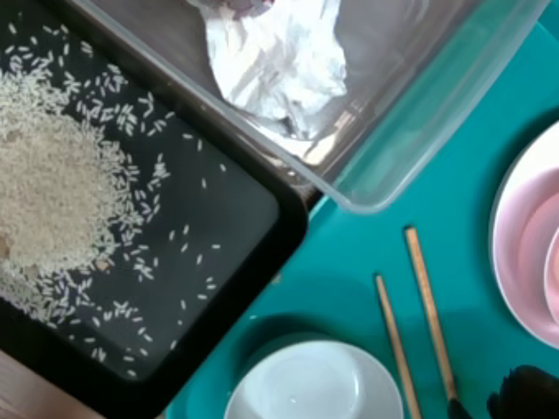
[request] Need to know the nearer one: pixel (378, 253) or pixel (288, 87).
[reply] Pixel (288, 87)
[request] Need to know the nearer one: pixel (352, 398) or pixel (163, 40).
[reply] Pixel (163, 40)
[request] Need to know the nearer one: pixel (10, 71) or pixel (517, 189).
[reply] Pixel (10, 71)
[request] What's the depth of pixel (135, 132) in this frame?
[reply] About 13.4 inches
[request] I'm wondering how far pixel (163, 40) is from pixel (10, 71).
[reply] About 3.8 inches
